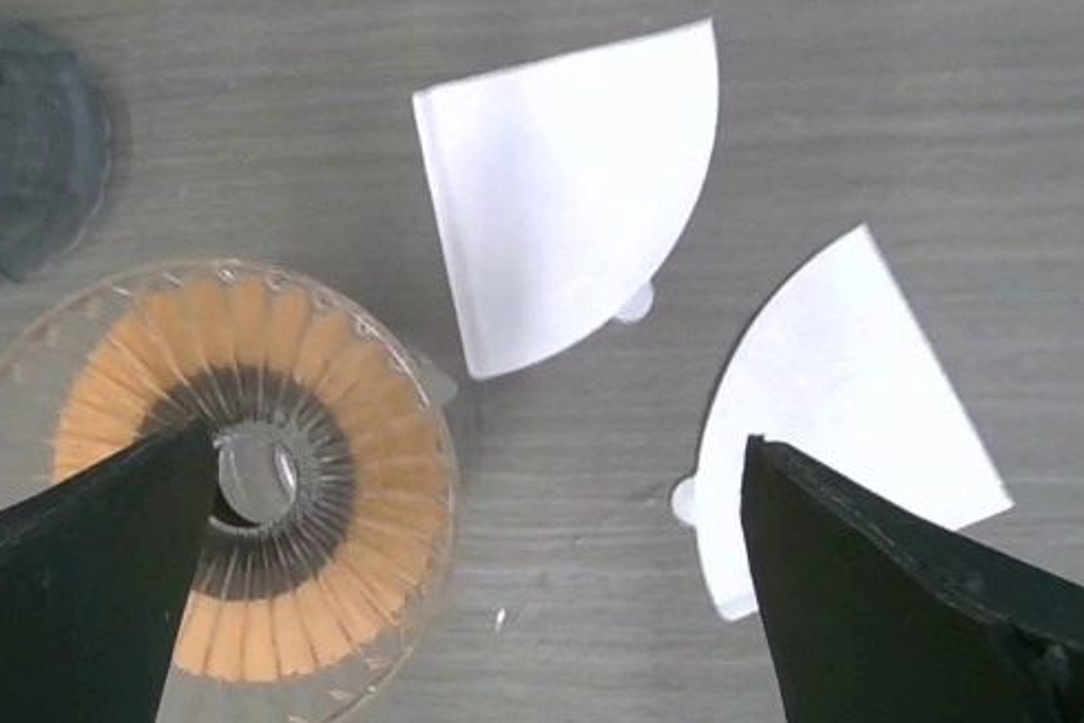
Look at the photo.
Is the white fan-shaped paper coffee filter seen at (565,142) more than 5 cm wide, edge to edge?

yes

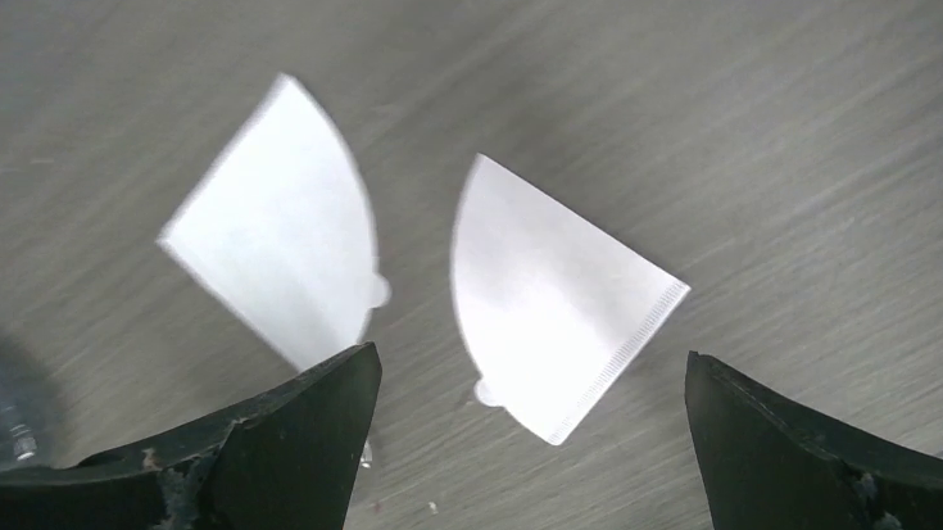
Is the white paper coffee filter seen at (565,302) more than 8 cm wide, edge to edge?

yes

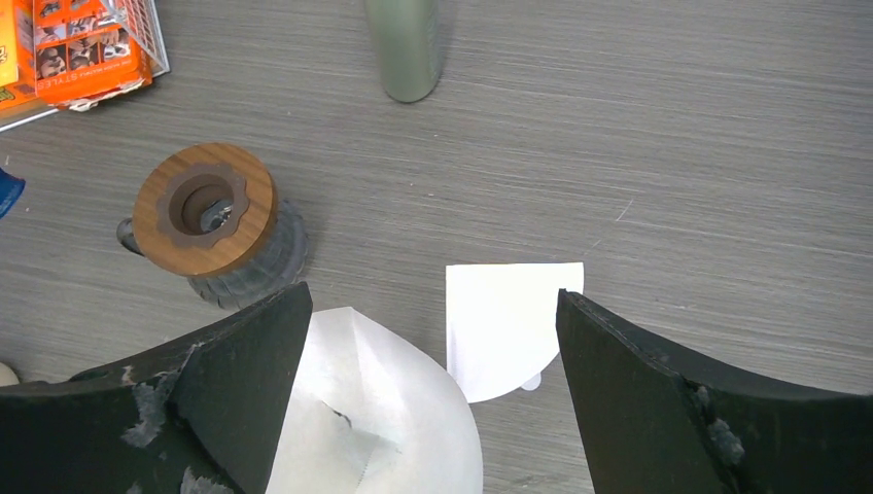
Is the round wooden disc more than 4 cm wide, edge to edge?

yes

